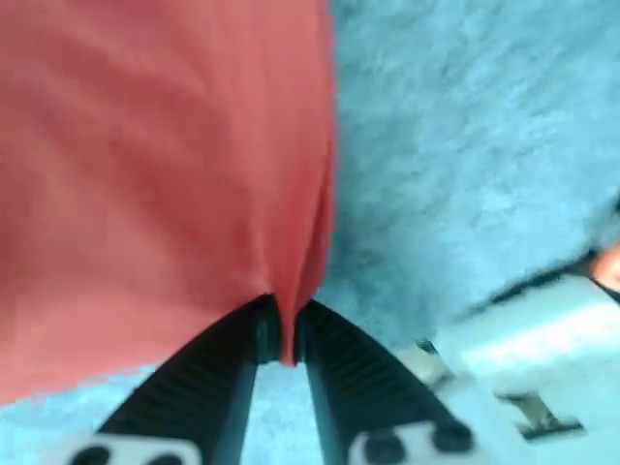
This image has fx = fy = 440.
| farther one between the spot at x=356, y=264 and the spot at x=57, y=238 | the spot at x=356, y=264 |
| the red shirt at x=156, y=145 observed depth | 9.5 centimetres |
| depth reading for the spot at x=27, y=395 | 12.2 centimetres |
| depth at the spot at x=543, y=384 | 15.8 centimetres |
